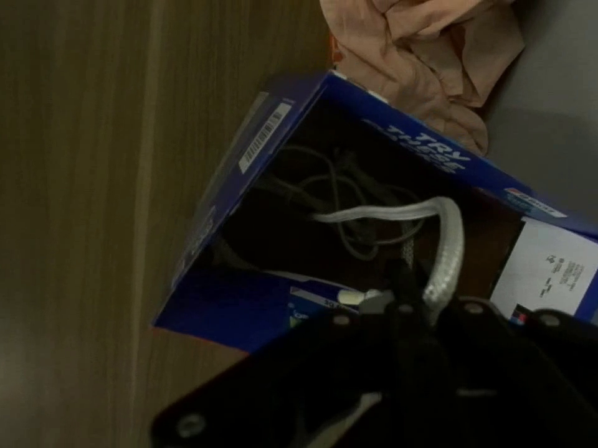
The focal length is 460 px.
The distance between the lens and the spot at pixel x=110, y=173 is 17 inches.
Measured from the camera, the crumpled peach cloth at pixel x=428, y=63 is 17 inches away.
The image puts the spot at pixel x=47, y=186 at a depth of 17 inches.
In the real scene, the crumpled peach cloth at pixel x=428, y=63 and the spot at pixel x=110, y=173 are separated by 12 inches, point to point.
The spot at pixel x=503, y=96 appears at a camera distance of 19 inches.
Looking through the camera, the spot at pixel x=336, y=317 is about 5 inches away.
